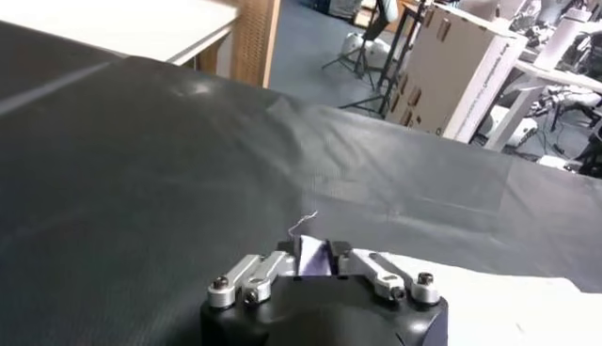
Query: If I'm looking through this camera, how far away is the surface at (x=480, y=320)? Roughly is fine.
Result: Close to 0.21 m.
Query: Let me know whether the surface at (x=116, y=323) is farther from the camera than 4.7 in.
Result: Yes.
